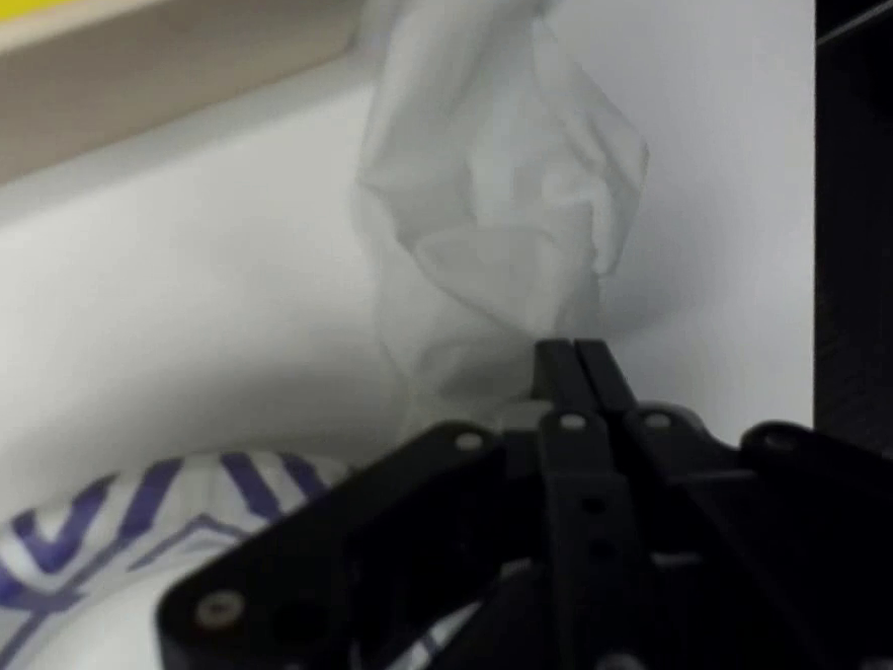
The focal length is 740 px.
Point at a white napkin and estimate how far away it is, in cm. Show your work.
Location: (504, 173)
Endpoints: (354, 189), (643, 189)
Size in pixels = 643 − 354 = 289 px
Physical size ≈ 7.3 cm
Depth = focal length × physical size / size in pixels = 740 × 7.3 / 289 = 18.7 cm
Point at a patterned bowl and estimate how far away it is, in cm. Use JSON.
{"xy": [114, 528], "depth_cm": 13.9}
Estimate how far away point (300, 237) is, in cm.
18.2
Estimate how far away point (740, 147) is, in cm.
22.5
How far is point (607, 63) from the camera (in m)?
0.212
